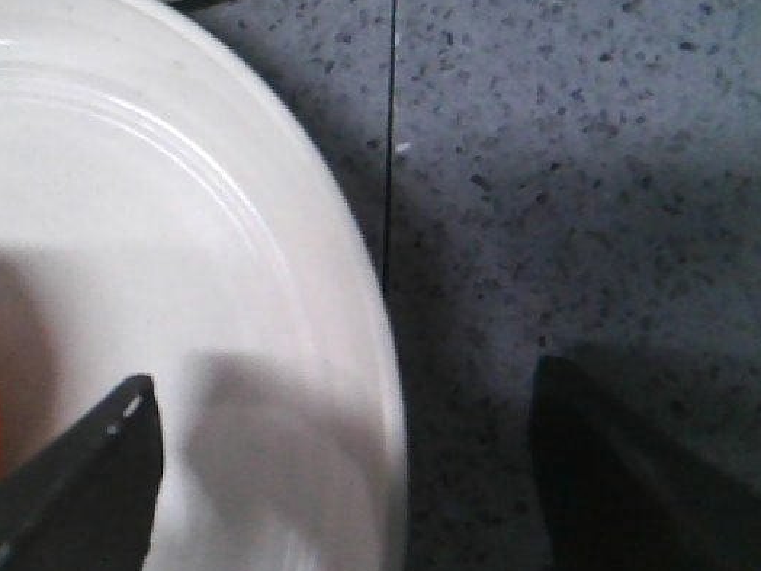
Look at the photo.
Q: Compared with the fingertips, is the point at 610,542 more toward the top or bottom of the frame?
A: Bottom.
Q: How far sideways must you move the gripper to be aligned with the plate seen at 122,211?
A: 4.8 centimetres to the left.
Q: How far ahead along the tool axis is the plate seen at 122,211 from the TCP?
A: 4.3 centimetres.
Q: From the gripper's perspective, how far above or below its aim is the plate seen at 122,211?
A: 2.1 centimetres up.
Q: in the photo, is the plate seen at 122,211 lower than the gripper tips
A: No.
